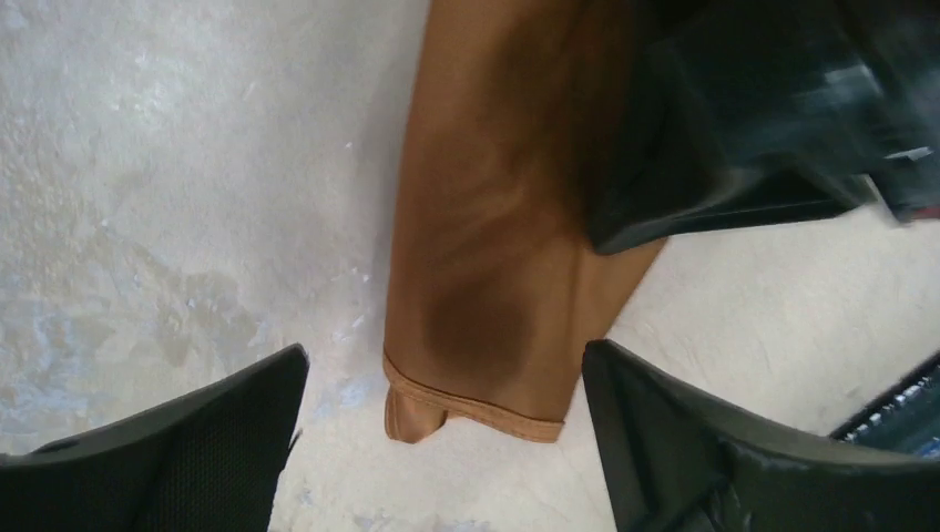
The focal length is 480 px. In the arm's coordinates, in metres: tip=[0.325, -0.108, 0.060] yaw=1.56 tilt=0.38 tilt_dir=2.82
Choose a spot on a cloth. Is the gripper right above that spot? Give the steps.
Cloth: at (503, 290)
Going straight down, the gripper lands at: (448, 321)
Offset right in the picture ≈ 0.020 m
Offset up in the picture ≈ 0.007 m
Picture right, in the arm's axes = (cos(yaw), sin(yaw)) = (cos(1.56), sin(1.56)) = (0.011, 1.000)
Picture up, in the arm's axes = (-sin(yaw), cos(yaw)) = (-1.000, 0.011)
Move = offset right · picture right + offset up · picture up = 0.020 · (0.011, 1.000) + 0.007 · (-1.000, 0.011) = (-0.007, 0.020) m
Goal = tip + move = (0.325, -0.108) + (-0.007, 0.020) = (0.318, -0.088) m
Length of the move = √((-0.007)² + 0.020²) = 0.021 m
Lined up (within 0.02 m)? 0.021 ≥ 0.02, so no
